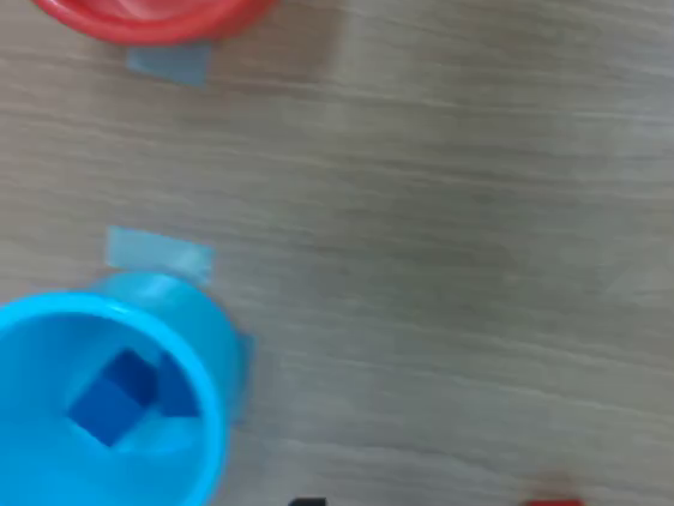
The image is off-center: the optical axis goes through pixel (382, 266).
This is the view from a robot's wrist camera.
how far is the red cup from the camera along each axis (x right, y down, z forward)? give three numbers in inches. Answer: [-3.2, -3.0, 8.9]
